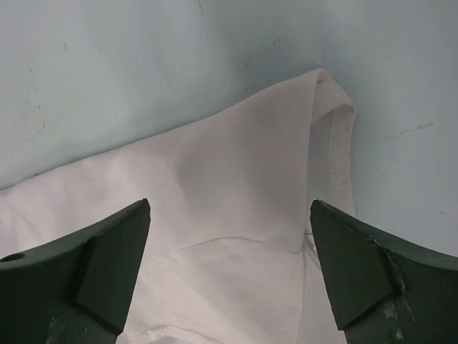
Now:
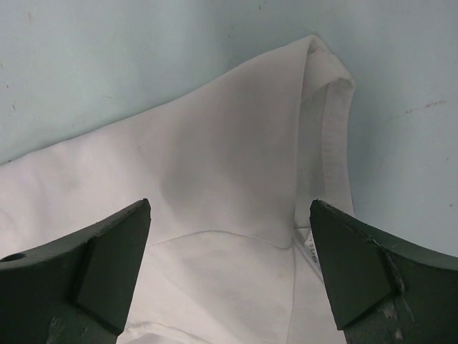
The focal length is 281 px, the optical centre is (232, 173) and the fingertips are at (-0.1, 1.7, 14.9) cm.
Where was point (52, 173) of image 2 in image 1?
[80, 185]
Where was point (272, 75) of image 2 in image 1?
[286, 101]
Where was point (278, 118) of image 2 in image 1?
[291, 138]
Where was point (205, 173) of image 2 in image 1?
[224, 186]
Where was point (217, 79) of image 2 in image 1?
[237, 104]
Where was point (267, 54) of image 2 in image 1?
[281, 83]
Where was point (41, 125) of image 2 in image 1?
[70, 141]
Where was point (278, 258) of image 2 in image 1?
[290, 261]
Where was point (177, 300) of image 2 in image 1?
[194, 303]
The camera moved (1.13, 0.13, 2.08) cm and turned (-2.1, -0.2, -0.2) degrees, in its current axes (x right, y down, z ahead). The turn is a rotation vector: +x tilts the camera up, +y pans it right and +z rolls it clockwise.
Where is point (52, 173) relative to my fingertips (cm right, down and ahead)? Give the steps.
In image 1: (80, 185)
Lens distortion: small
Without the rotation = (80, 185) rotated by (2.1, 0.2, 0.2) degrees = (81, 174)
Shift in x = 81 - 52 = 29 px
Pixels from centre = 81 - 232 = -151 px
Depth = (focal length · move right - pixels from centre · move ahead) / shift = (281 · 1.13 - (-151) · 2.08) / 29 = (317.53 - (-314.08)) / 29 = 631.61 / 29 = 21.8 cm
Right of the camera ≈ -14.1 cm
Down from the camera ≈ -0.1 cm
Offset = (right, down, depth) - fingertips = (-14.1, -0.1, 21.8) - (-0.1, 1.7, 14.9) = (-14.0, -1.8, 6.9) cm
Would the fingertips close on that exact spot? no
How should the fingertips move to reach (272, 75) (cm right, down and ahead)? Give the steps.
In image 1: (286, 101)
Lens distortion: small
Without the rotation = (286, 101) rotated by (2.1, 0.2, 0.2) degrees = (288, 90)
Shift in x = 288 - 272 = 16 px
Pixels from centre = 288 - 232 = 56 px
Depth = (focal length · move right - pixels from centre · move ahead) / shift = (281 · 1.13 - 56 · 2.08) / 16 = (317.53 - 116.48) / 16 = 201.05 / 16 = 12.6 cm
Right of the camera = (x - centre x) · depth / focal length = (272 - 232) · 12.6 / 281 = 1.8 cm
Down from the camera = (y - centre y) · depth / focal length = (75 - 173) · 12.6 / 281 = -4.4 cm
Offset = (right, down, depth) - fingertips = (1.8, -4.4, 12.6) - (-0.1, 1.7, 14.9) = (1.9, -6.1, -2.3) cm
Would the fingertips close on that exact spot? no
